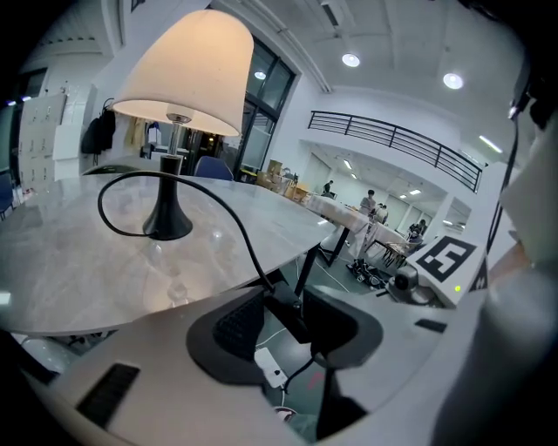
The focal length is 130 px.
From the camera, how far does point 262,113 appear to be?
333.4cm

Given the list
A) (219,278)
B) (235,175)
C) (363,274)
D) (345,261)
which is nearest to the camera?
(219,278)

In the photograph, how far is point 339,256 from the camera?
80.21 inches

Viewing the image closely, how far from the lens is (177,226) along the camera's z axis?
0.203 m

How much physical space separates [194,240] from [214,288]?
109 mm

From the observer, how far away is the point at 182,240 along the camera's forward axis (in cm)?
20.2

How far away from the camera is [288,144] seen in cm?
418.4

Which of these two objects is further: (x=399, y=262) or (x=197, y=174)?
(x=399, y=262)

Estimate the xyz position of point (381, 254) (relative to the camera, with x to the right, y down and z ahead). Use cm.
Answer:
(224.8, 73.9, 253.1)

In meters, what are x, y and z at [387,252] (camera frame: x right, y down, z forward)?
(2.296, 0.654, 2.391)

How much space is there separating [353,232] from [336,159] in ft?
17.056

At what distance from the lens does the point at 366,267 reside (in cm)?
162.8

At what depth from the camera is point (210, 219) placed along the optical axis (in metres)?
0.299

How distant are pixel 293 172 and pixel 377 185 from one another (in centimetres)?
351.4

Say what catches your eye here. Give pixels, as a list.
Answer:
- cord (246, 238)

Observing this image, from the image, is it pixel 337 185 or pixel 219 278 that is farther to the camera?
pixel 337 185

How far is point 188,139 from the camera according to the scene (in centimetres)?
227.2

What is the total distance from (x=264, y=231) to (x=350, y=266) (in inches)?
73.09
